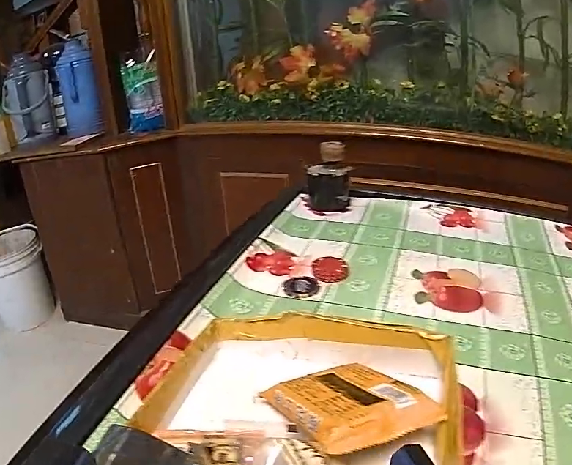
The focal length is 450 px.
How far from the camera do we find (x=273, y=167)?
1374 mm

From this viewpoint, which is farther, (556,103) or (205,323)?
(556,103)

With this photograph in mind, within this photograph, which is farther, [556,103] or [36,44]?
[36,44]

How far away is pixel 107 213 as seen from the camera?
1425mm

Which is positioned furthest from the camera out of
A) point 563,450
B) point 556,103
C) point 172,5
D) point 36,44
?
point 36,44

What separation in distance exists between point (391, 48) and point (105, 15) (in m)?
0.92

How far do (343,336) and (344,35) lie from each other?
1106mm

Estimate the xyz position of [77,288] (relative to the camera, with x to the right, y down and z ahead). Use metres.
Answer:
(-0.808, 0.196, 1.616)

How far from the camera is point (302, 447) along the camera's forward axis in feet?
0.70

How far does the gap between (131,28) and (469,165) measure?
119.4cm

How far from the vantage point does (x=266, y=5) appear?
4.123ft

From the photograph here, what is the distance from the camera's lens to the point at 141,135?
4.601 feet

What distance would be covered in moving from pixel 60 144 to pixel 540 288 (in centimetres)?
147.7

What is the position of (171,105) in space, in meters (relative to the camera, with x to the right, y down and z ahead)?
(-0.355, -0.421, 1.395)

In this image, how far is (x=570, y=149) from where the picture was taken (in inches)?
44.47

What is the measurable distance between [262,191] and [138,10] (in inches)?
32.27

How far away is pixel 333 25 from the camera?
3.977 ft

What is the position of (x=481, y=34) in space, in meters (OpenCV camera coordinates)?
(0.563, -0.595, 1.136)

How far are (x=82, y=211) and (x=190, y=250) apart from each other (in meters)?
0.41

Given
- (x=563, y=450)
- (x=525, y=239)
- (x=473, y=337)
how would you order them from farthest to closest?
(x=525, y=239) > (x=473, y=337) > (x=563, y=450)

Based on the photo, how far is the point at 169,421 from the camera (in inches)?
10.87

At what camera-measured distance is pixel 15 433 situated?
115.0 centimetres

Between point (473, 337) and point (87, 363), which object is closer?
point (473, 337)
